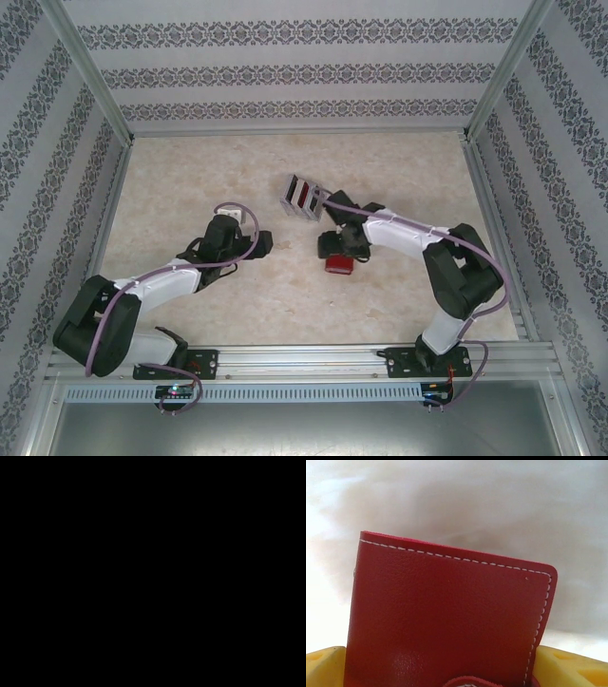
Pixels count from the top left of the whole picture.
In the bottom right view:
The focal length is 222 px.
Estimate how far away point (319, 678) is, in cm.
7.2
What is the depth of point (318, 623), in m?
0.124
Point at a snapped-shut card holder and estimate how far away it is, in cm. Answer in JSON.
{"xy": [448, 604], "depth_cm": 8.2}
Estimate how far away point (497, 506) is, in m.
0.097
